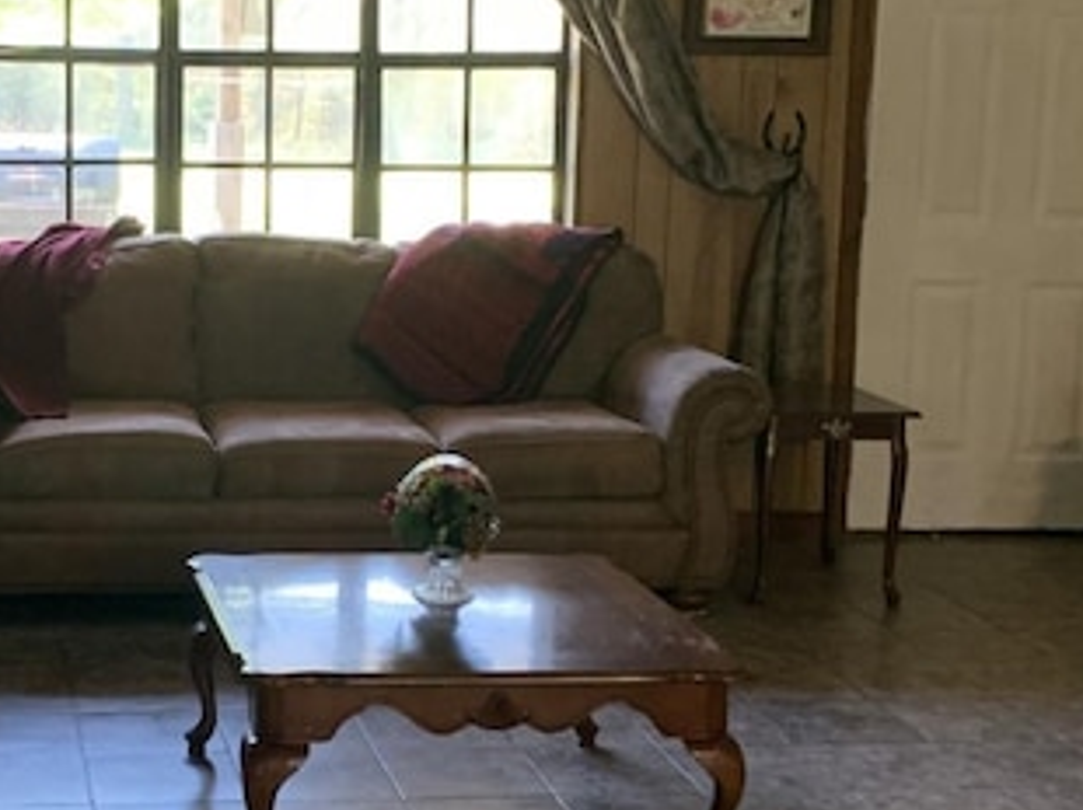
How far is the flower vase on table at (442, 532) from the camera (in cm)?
413.7
